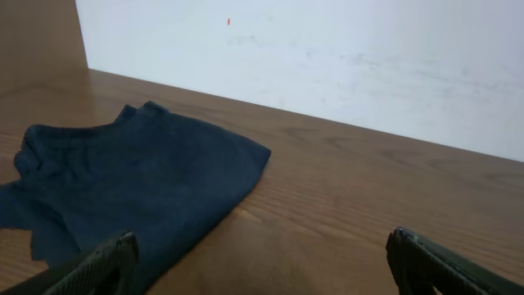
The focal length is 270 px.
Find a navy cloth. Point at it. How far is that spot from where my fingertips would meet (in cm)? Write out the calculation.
Where the fingertips would meet: at (261, 242), depth ~ 9.5 cm
Navy cloth: at (150, 174), depth ~ 31.1 cm
Ahead = object depth - fingertip depth = 31.1 - 9.5 = 21.6 cm
Right of the fingertips ~ -13.2 cm
Down from the fingertips ~ -0.2 cm
Distance = sqrt(ahead**2 + right**2 + down**2) = sqrt(21.6**2 + (-13.2)**2 + (-0.2)**2) = 25.3 cm
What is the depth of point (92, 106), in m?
0.50
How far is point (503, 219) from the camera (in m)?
0.40
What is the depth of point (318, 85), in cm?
57.8
